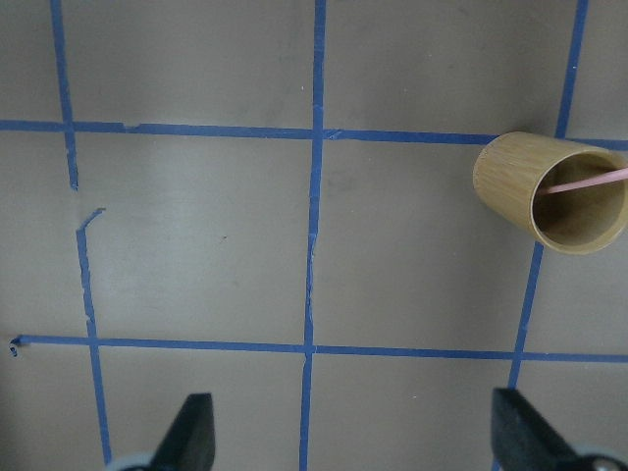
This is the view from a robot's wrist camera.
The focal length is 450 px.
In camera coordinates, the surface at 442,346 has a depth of 51.6 centimeters.
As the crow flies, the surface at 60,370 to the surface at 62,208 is 19.9 centimeters.
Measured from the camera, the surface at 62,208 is 47.2 centimeters away.
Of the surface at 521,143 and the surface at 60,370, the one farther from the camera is the surface at 60,370.
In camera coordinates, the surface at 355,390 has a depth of 53.4 centimeters.
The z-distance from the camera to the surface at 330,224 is 47.4 centimeters.
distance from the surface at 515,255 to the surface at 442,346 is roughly 13.1 centimeters
